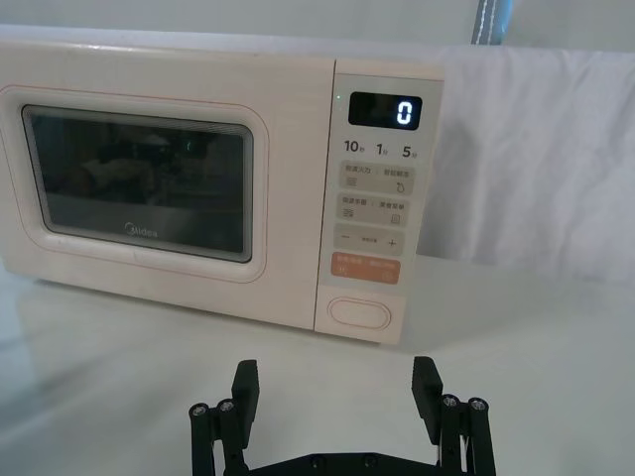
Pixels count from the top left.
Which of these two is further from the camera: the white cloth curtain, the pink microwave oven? Probably the white cloth curtain.
